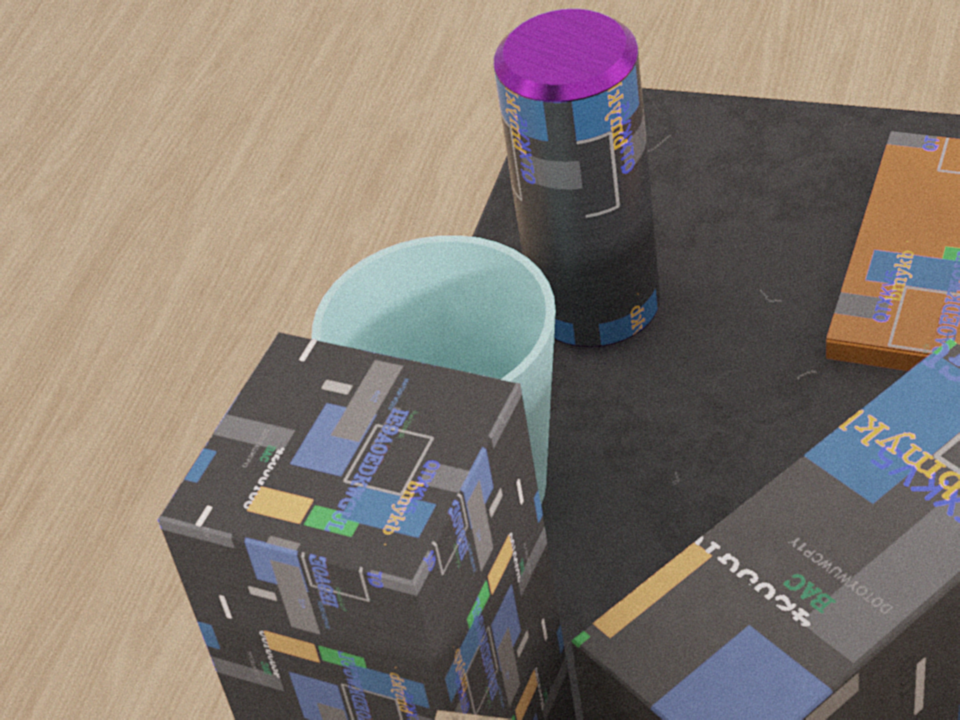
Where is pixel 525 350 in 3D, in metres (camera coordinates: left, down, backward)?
(-0.017, -0.003, -0.723)

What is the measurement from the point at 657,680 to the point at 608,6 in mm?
1915

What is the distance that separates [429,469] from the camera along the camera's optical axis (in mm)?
502

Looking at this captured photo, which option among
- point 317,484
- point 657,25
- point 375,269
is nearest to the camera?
point 317,484

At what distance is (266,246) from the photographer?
7.118 feet

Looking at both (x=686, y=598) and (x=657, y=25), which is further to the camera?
(x=657, y=25)

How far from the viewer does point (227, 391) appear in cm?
202.1

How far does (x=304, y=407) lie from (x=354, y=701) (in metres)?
0.08

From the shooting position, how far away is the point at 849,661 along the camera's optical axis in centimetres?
55.2

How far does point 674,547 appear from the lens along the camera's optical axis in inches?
28.28

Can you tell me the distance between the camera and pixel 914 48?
2264 mm

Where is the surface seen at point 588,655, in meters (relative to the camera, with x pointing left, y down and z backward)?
(-0.031, 0.085, -0.566)

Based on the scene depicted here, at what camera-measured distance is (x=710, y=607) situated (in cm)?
57.2

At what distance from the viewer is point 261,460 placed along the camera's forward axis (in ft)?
1.68

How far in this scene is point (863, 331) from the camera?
766mm

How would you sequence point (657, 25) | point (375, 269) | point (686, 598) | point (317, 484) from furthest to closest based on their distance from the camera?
1. point (657, 25)
2. point (375, 269)
3. point (686, 598)
4. point (317, 484)

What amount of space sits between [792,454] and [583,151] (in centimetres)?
14.0

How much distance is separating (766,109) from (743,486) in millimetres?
221

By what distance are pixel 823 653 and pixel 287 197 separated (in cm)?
171.8

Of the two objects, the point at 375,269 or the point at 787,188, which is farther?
the point at 787,188

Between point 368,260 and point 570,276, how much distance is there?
9.1cm

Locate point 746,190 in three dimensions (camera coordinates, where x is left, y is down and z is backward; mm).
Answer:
(-115, -73, -848)

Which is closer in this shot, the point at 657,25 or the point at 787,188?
the point at 787,188
